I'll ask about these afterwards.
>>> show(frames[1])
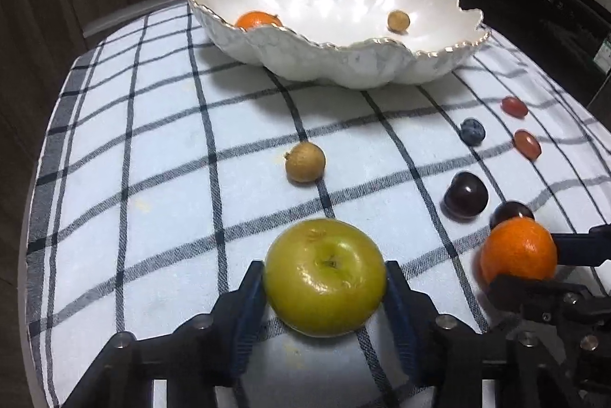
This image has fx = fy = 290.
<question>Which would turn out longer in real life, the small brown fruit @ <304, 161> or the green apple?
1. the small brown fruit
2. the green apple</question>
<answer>2. the green apple</answer>
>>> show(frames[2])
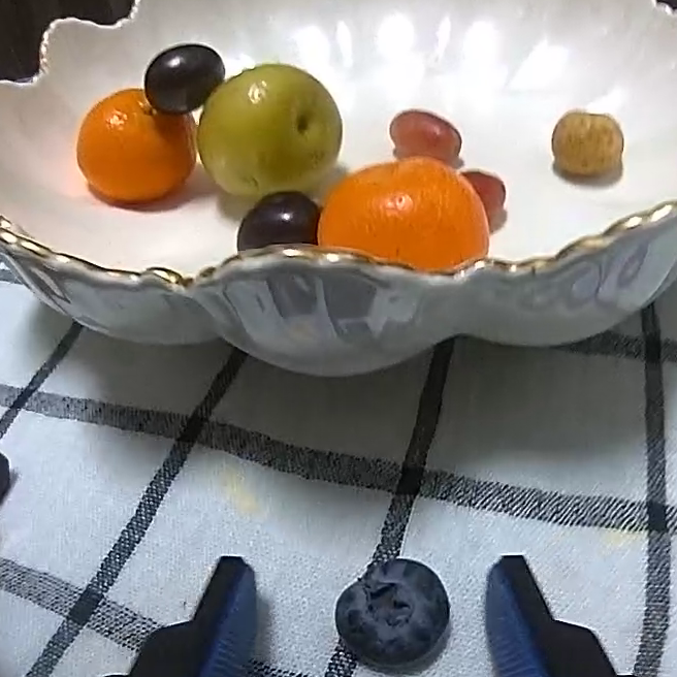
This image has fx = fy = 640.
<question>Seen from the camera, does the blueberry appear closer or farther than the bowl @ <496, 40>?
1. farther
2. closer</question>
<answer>2. closer</answer>
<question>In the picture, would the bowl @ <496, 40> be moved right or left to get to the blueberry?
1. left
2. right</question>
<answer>1. left</answer>
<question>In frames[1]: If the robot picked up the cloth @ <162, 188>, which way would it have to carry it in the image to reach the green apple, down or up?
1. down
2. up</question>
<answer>1. down</answer>
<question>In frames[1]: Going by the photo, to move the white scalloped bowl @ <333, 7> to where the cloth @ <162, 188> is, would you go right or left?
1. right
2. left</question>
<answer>2. left</answer>
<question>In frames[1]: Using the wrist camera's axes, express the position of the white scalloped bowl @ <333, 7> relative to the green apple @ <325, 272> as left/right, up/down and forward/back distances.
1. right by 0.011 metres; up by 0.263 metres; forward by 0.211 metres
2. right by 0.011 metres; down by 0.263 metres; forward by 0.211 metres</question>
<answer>1. right by 0.011 metres; up by 0.263 metres; forward by 0.211 metres</answer>
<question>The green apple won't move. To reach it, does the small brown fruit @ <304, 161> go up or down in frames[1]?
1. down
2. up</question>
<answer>1. down</answer>
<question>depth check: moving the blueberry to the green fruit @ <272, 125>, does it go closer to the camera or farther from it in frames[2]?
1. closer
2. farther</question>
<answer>2. farther</answer>
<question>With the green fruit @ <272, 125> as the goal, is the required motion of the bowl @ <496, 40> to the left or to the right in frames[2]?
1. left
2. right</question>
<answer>1. left</answer>
